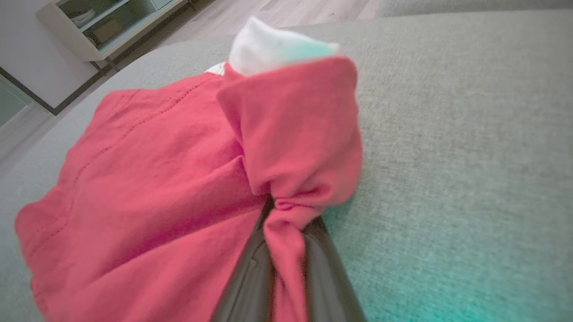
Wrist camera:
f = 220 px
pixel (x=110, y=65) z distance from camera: 151.5 cm
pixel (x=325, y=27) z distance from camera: 20.5 cm
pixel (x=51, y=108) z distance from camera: 146.8 cm
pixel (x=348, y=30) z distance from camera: 18.7 cm
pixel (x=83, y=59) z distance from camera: 151.0 cm
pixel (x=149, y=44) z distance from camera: 178.1 cm
